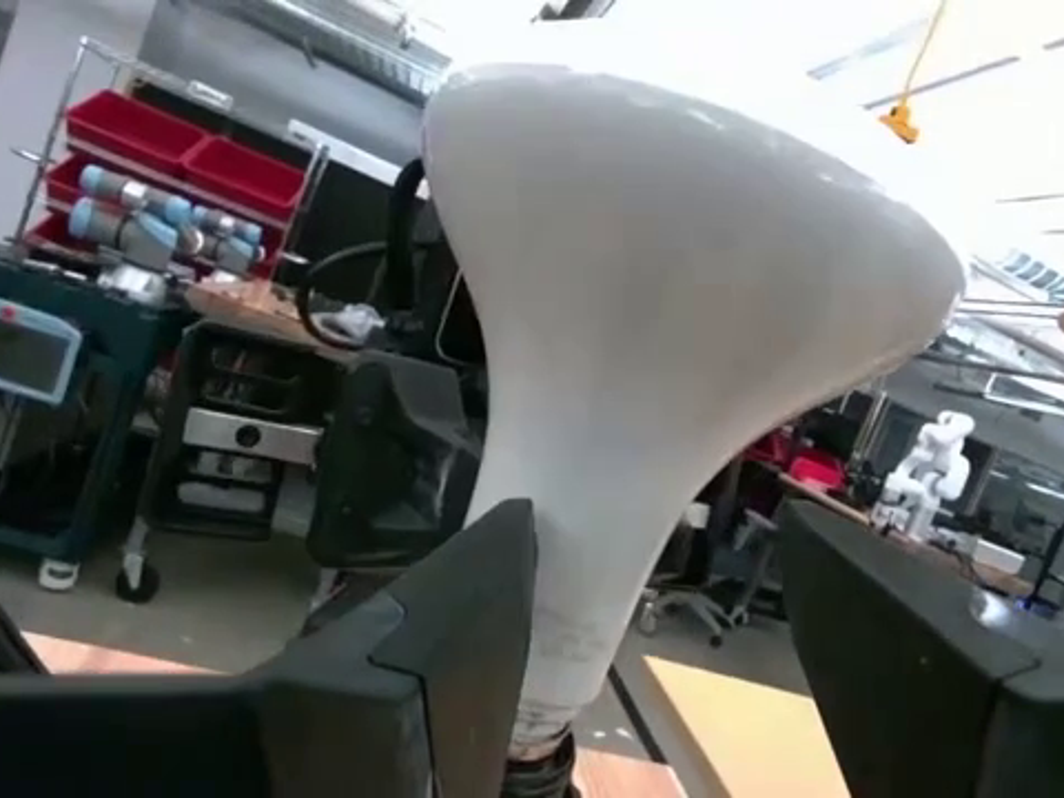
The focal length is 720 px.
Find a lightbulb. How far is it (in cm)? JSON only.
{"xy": [708, 278], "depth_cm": 9.8}
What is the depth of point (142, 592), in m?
2.049
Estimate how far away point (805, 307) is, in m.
0.099
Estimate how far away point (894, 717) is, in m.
0.073
